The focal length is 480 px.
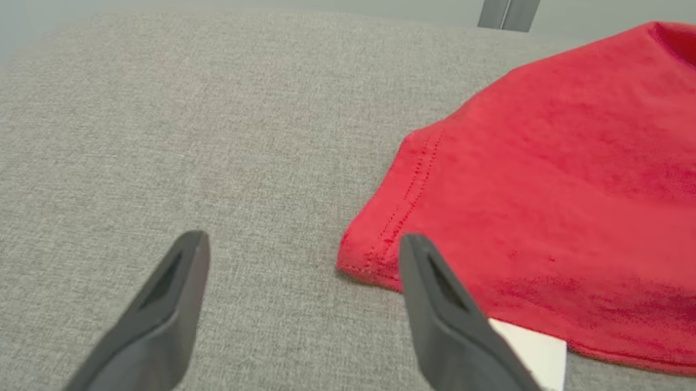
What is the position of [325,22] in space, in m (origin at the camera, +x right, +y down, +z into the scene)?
(-0.018, -0.137, 0.383)

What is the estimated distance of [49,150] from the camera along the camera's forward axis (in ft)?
0.75

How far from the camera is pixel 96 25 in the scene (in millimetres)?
362

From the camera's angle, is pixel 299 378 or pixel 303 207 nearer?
pixel 299 378

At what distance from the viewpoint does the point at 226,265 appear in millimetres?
183

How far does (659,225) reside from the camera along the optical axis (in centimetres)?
20.1

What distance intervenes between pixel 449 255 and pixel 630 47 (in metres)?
0.15

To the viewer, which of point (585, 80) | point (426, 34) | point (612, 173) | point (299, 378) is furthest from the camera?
point (426, 34)

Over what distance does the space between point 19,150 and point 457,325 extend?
0.24 metres

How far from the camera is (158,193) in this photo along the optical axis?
0.685 ft

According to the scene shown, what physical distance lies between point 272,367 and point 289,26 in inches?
11.19

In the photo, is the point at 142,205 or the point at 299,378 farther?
the point at 142,205

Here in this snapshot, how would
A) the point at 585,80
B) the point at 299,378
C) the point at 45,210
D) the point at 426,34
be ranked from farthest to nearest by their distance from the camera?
the point at 426,34 → the point at 585,80 → the point at 45,210 → the point at 299,378

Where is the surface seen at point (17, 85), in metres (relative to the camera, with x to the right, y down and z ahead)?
(-0.213, -0.072, 0.286)

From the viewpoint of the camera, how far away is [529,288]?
0.18 m

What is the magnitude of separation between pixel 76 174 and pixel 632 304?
0.24 m

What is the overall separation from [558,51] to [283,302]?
11.75 inches

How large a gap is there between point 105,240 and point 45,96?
144 mm

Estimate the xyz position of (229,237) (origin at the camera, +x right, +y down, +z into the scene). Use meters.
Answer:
(-0.049, 0.017, 0.194)

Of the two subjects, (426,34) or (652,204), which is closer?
(652,204)

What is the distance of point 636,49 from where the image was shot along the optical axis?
248 mm

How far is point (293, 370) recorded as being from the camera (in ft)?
0.51

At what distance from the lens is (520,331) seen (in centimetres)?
17.2
